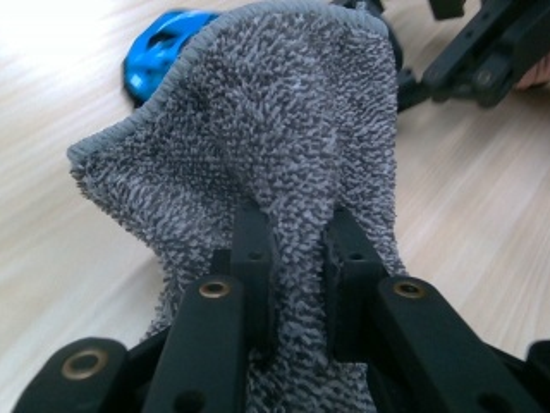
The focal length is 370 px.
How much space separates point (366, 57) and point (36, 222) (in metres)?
0.154

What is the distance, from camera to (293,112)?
0.294ft

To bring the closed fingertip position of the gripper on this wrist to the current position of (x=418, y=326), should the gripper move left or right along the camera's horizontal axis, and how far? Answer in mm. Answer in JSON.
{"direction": "right", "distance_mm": 20}

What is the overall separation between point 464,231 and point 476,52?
88mm

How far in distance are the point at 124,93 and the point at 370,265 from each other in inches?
7.19

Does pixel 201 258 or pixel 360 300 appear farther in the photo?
pixel 201 258

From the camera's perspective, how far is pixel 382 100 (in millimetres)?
105

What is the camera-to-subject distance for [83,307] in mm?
150

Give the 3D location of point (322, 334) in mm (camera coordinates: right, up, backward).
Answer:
(11, -29, -85)

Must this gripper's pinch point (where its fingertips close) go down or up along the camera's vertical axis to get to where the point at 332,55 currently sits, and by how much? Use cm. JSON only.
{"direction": "up", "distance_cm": 4.7}

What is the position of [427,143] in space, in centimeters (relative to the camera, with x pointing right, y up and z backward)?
(8.9, 3.7, -22.5)

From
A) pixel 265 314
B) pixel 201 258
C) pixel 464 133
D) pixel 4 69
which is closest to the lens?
pixel 265 314

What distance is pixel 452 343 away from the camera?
0.188 ft

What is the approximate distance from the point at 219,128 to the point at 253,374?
5.9 centimetres

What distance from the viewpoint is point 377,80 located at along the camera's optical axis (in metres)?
0.104

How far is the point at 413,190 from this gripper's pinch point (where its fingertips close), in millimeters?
119

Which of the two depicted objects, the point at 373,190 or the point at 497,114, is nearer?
the point at 373,190

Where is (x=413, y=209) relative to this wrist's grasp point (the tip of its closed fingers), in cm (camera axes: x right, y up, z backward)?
(7.0, 0.6, -8.8)

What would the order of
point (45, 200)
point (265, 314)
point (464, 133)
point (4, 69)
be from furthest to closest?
point (464, 133) > point (4, 69) > point (45, 200) > point (265, 314)

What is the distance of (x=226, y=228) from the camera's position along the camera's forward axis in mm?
101

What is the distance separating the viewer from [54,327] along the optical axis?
0.475ft

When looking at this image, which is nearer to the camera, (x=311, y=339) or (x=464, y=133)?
(x=311, y=339)

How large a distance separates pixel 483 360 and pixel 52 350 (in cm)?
15.0

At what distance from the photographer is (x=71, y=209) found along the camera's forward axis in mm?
169

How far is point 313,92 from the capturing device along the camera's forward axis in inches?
3.60

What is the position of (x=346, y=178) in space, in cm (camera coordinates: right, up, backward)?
(1.9, 0.8, -10.2)

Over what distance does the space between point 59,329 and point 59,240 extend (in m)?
0.040
